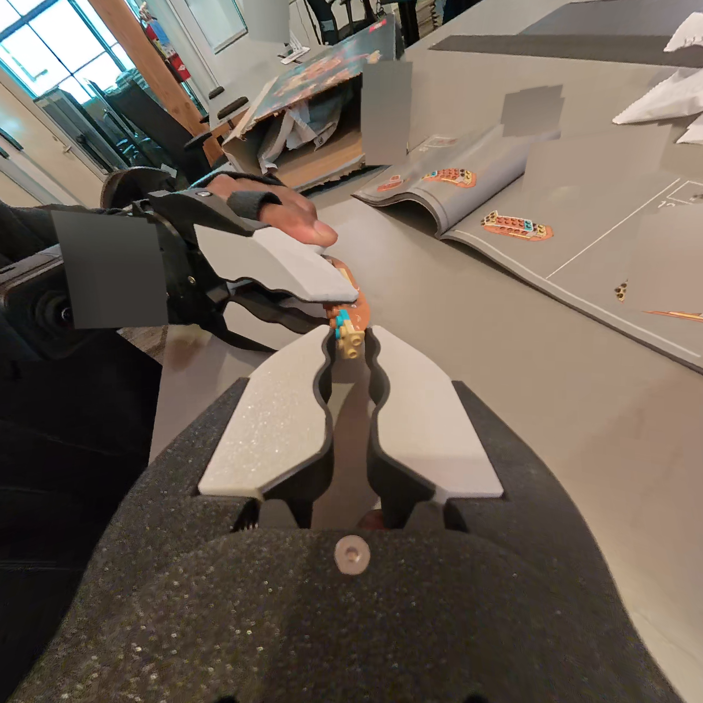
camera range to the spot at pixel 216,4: 173.6 inches
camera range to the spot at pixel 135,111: 65.2 inches
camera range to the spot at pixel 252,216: 6.1 inches
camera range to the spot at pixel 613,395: 5.8 inches
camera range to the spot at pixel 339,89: 18.8 inches
